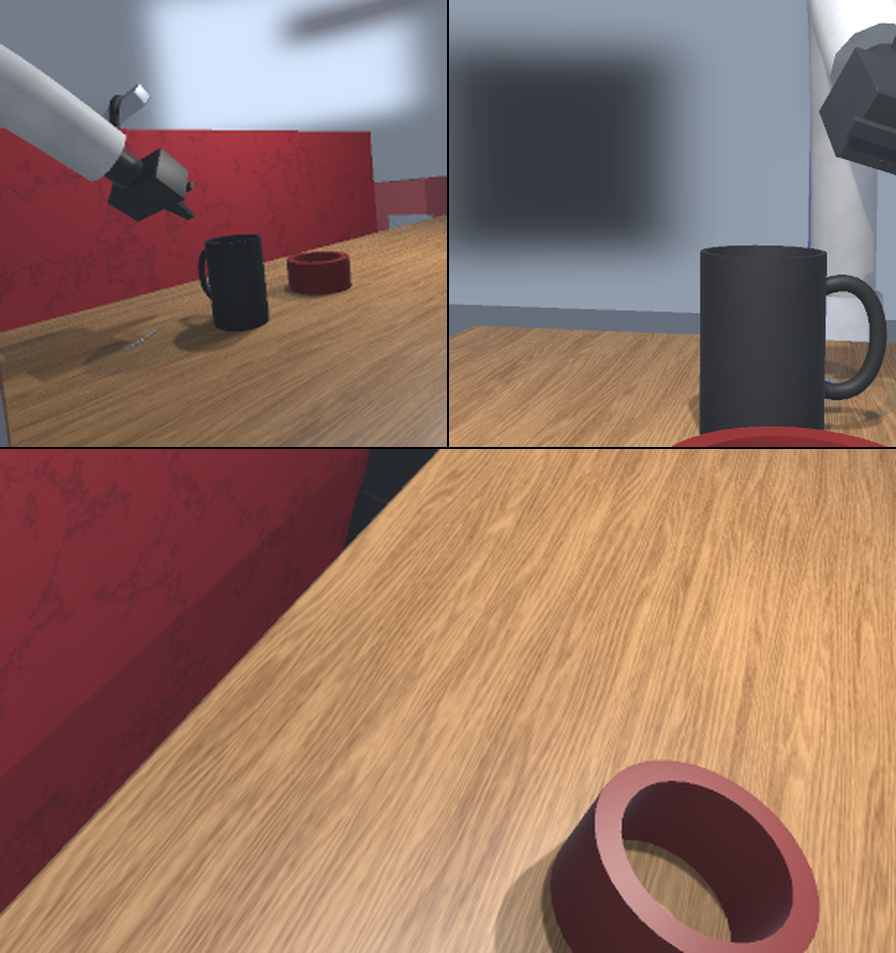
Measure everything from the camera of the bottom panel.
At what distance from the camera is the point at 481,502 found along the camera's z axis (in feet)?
1.834

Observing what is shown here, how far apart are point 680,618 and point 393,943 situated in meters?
0.312

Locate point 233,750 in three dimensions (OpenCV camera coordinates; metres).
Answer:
(-0.096, 0.023, 0.361)

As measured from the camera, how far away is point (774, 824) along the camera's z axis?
1.178 feet

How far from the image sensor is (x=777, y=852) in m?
0.350

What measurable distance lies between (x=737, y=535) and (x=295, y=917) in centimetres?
47.2

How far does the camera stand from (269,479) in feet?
3.461

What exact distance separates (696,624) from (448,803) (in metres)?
0.246

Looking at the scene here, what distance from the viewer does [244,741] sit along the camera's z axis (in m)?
0.366

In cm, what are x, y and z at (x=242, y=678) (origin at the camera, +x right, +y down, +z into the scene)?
(-10.0, -1.1, 39.1)

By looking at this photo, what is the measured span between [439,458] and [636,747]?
0.874 ft

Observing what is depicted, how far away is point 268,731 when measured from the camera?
37.4 centimetres

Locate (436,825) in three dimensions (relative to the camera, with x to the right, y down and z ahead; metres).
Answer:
(-0.005, 0.057, 0.365)

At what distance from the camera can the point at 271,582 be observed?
1.244 m

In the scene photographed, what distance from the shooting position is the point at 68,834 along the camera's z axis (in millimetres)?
984

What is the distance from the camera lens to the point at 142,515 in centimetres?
80.0
